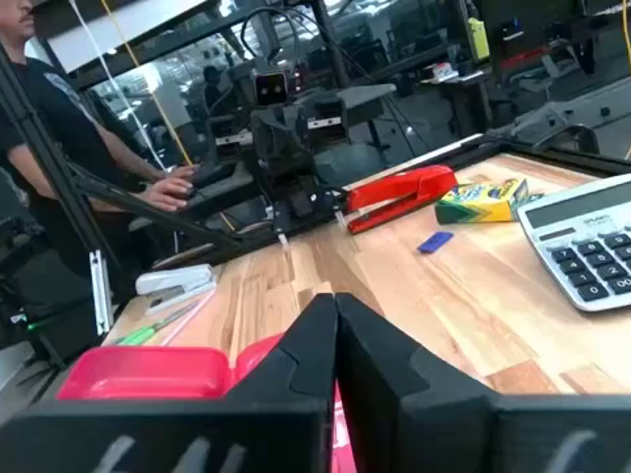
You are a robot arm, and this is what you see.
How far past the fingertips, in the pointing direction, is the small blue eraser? 39.6 cm along the approach axis.
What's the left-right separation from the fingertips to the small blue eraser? Looks like 16.4 cm to the right.
